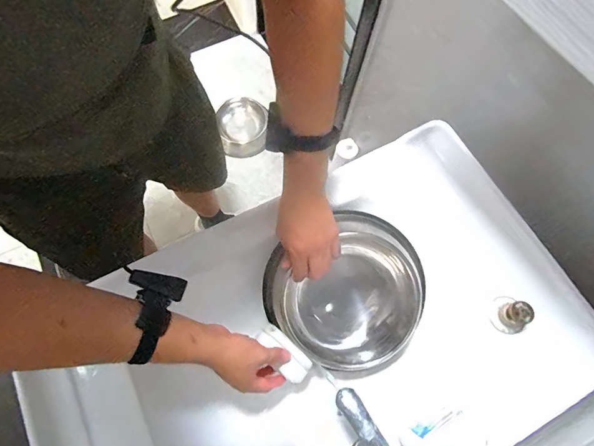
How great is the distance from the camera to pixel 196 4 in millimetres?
1710

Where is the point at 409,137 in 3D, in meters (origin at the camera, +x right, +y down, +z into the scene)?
(0.207, -0.159, 0.683)

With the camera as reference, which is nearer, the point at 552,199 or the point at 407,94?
the point at 552,199

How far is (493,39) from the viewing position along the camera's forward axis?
2.063 feet

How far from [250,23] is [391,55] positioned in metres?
1.021

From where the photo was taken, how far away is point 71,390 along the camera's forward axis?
0.510 metres

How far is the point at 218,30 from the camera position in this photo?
1716 mm

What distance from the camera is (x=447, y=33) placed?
721mm

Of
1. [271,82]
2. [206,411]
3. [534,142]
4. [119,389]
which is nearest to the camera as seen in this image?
[119,389]

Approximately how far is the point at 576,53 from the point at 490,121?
459 mm

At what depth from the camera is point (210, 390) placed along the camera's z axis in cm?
60.7

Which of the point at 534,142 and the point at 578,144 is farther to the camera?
the point at 534,142

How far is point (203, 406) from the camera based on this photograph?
1.936ft

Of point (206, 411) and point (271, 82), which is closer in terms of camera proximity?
point (206, 411)

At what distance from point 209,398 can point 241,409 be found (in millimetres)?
56

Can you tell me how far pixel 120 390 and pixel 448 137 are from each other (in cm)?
67.8

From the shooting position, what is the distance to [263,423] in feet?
1.989

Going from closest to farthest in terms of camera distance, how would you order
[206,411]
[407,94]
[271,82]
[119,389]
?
[119,389] → [206,411] → [407,94] → [271,82]

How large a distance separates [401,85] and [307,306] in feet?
2.113

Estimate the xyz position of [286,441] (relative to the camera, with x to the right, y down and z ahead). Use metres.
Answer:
(-0.019, 0.355, 0.592)

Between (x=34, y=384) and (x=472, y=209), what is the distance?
73.2cm

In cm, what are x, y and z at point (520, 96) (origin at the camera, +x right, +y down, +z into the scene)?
(38.1, -21.6, 64.0)

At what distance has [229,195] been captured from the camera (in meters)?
1.411
